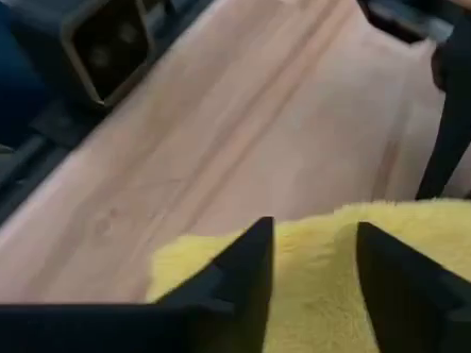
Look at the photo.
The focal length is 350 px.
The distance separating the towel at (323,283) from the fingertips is 23 mm.
